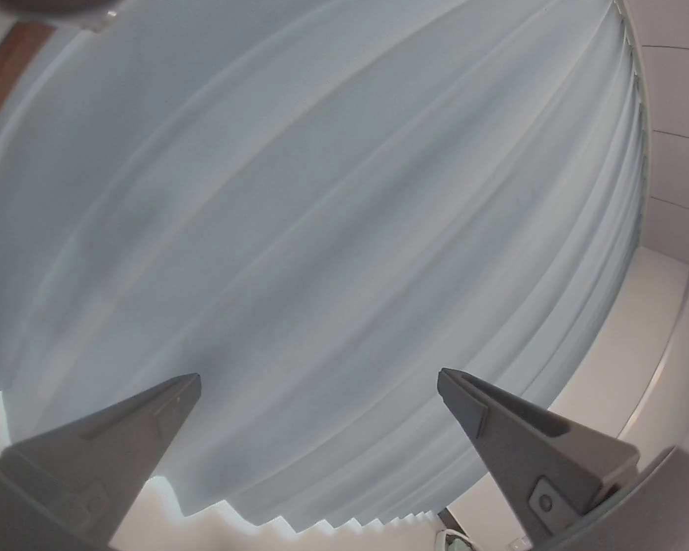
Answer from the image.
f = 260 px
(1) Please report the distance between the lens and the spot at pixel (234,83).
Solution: 19.4 cm
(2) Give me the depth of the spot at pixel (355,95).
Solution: 22.5 cm
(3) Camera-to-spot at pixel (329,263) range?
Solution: 31.5 cm
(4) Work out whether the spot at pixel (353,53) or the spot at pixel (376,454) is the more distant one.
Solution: the spot at pixel (376,454)
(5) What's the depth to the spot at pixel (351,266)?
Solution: 30.8 cm
